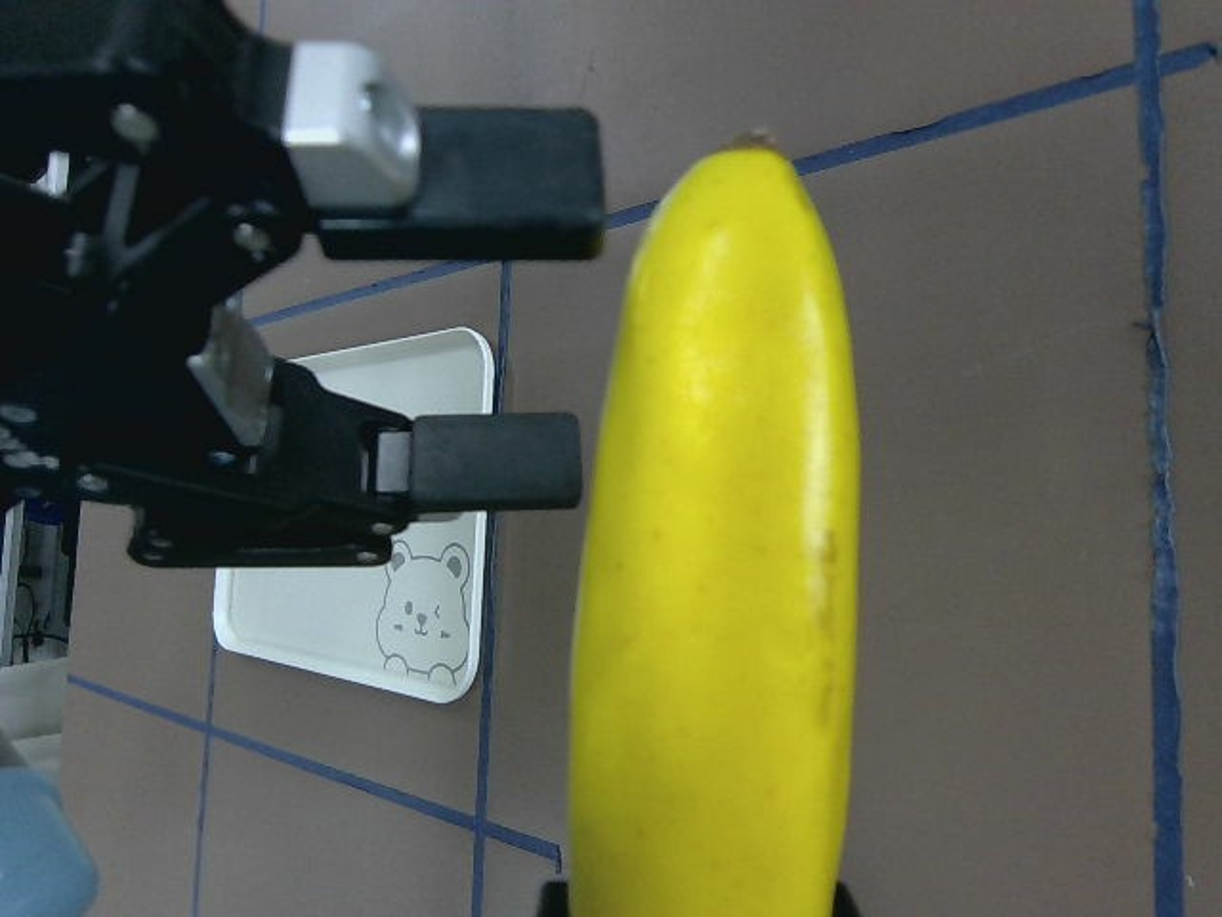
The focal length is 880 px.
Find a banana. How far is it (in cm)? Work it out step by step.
Pixel: (715, 639)
Edges: (587, 529), (856, 537)
Span in pixels = √((856 - 587)² + (537 - 529)²) = 269 px
Real span ≈ 3.9 cm
Distance = focal length × real span / span in pixels = 880 × 3.9 / 269 = 12.8 cm
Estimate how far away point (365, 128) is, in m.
0.17
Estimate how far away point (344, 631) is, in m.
0.71
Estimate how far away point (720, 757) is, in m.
0.12
